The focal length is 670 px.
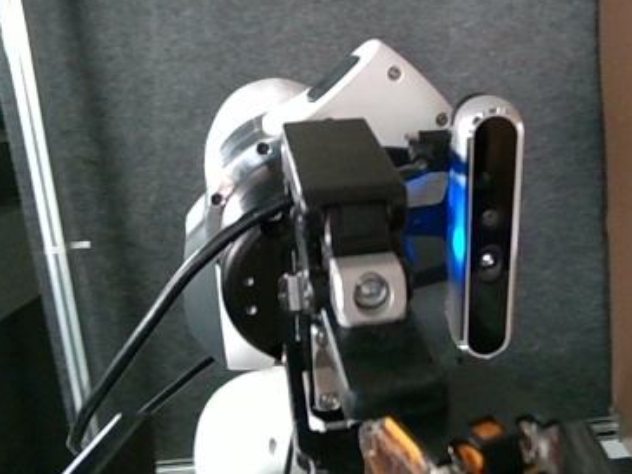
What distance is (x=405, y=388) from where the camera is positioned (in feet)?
0.629

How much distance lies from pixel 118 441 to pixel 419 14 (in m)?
1.355

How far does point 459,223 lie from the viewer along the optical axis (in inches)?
10.58

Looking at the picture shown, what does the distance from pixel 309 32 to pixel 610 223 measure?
0.763 metres

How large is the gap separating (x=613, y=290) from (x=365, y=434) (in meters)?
1.352

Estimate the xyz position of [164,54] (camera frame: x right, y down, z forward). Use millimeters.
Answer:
(-321, -391, 1460)

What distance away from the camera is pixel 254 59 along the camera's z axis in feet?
4.727

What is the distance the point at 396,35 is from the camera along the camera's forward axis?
4.561ft

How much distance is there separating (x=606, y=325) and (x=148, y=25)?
3.959 feet

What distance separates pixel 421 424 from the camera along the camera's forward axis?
0.189 meters

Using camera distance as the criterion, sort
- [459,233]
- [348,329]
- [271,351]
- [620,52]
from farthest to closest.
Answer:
[620,52], [271,351], [459,233], [348,329]

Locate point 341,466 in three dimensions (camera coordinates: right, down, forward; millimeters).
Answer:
(12, 104, 316)

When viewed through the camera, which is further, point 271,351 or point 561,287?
point 561,287

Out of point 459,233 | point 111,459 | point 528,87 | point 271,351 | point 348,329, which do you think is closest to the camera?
point 111,459

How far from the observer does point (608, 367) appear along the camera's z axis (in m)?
1.498

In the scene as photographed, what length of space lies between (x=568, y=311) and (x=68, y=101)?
1194 mm

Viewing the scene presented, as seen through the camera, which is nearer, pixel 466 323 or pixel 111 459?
pixel 111 459

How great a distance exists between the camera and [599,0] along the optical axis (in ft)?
4.275

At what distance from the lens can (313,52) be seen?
1421mm

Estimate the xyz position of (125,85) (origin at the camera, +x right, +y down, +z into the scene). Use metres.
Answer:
(-0.404, -0.327, 1.484)

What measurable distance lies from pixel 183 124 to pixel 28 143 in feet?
1.008

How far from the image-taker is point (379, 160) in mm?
234

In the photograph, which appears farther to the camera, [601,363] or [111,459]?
[601,363]
